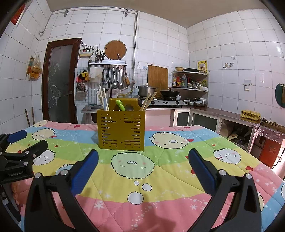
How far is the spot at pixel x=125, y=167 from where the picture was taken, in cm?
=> About 25.3 cm
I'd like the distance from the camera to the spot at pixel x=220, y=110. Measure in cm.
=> About 152.8 cm
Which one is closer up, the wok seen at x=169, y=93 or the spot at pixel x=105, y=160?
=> The spot at pixel x=105, y=160
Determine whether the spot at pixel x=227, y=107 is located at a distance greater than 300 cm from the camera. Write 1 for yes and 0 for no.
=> 0
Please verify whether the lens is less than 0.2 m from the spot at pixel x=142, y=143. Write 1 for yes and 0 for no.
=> 0
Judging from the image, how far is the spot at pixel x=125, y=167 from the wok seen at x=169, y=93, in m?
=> About 1.510 m
